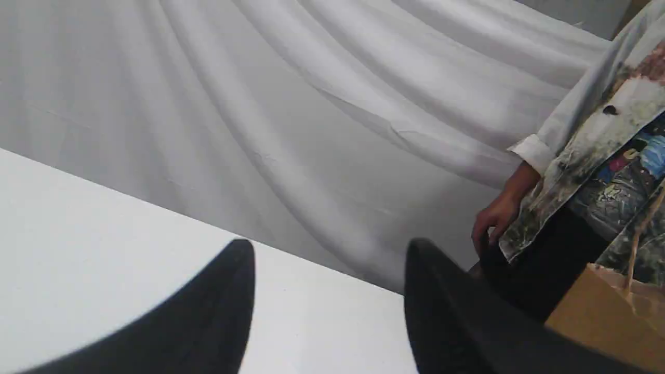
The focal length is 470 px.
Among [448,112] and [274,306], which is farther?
[448,112]

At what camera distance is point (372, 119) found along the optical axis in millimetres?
1046

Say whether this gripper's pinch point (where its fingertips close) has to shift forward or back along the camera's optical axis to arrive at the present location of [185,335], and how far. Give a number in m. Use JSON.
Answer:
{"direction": "back", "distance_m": 0.049}

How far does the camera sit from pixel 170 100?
1.045 metres

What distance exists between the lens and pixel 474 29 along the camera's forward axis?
96.9 cm

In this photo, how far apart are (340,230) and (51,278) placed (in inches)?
26.93

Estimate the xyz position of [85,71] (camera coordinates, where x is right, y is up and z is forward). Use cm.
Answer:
(-52.0, 19.1, 101.7)

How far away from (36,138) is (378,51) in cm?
77.2

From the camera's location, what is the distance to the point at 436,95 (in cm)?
101.8

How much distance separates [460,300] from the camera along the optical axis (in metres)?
0.086

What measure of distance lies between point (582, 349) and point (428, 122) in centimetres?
100.2

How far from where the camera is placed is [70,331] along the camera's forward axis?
1.509ft

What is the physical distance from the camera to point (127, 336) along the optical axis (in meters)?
0.072

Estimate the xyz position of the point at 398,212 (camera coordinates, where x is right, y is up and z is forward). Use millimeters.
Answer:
(170, -126, 1116)

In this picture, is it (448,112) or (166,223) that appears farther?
(448,112)

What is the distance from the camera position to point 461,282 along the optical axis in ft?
0.305

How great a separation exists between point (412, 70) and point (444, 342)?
96.2 cm

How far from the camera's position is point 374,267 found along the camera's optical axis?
1.136m

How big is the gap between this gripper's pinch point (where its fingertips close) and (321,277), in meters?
0.631

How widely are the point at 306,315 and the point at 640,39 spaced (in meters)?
0.668

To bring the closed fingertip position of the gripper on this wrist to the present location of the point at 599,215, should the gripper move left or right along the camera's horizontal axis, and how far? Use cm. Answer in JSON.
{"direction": "right", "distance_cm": 38.1}

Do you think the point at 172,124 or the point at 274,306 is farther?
the point at 172,124

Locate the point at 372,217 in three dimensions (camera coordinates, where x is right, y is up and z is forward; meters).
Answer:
(0.108, -0.139, 1.118)

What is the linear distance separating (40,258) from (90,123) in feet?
1.887

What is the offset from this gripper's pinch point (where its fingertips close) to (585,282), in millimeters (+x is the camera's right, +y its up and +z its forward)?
(188, -61, 226)
